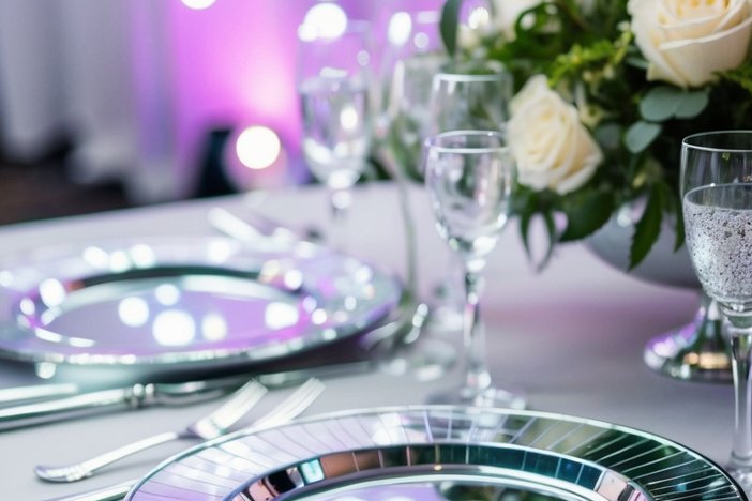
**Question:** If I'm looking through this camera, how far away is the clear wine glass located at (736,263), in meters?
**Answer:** 1.23

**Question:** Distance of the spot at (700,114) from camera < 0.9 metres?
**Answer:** no

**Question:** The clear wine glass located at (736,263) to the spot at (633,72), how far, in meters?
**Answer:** 0.28

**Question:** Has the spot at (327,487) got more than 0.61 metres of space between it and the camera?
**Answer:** yes

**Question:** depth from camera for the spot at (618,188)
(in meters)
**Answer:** 1.47

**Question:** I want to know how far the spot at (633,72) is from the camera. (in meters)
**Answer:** 1.46

